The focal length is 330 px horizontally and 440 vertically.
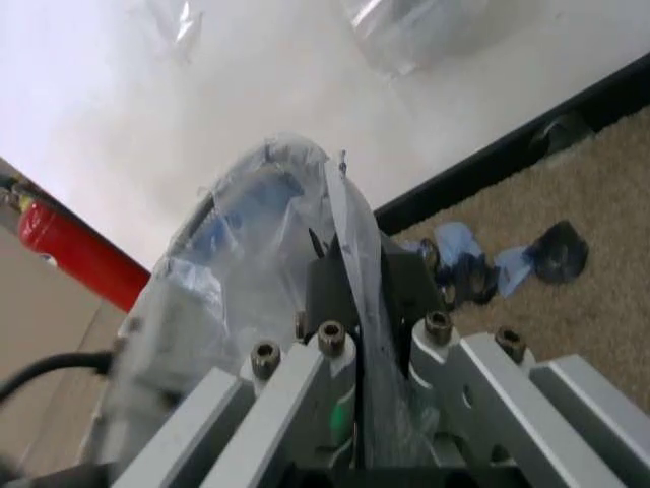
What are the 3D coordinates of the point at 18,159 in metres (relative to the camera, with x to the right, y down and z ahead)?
(-0.549, -0.120, 0.591)

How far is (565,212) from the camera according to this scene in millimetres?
393

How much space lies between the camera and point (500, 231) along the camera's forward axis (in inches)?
17.35

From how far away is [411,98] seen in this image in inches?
16.59

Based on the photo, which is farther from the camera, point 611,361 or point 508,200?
point 508,200

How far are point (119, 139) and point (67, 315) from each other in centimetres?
189.4

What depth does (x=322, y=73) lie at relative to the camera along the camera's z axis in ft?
1.374

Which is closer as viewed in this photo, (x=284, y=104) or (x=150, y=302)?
(x=150, y=302)

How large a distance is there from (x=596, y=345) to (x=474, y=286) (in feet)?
0.422

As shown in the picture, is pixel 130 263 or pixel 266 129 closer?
pixel 266 129

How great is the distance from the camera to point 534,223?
414 millimetres

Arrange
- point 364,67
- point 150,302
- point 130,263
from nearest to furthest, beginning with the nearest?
point 150,302, point 364,67, point 130,263

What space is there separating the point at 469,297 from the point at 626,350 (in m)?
0.153

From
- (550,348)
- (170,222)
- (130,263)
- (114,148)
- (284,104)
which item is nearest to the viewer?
(550,348)

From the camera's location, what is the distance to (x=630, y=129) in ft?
1.243

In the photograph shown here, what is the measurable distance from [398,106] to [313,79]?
114 mm

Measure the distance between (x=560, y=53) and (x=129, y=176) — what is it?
644mm

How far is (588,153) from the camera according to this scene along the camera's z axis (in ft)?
1.313

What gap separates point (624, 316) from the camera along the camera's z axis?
12.53 inches

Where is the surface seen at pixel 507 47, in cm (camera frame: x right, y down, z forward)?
(20.9, -16.9, 36.9)

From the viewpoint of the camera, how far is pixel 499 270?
1.366 ft

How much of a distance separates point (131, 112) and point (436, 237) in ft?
1.574

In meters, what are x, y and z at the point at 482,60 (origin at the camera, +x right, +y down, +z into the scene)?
(0.186, -0.163, 0.381)
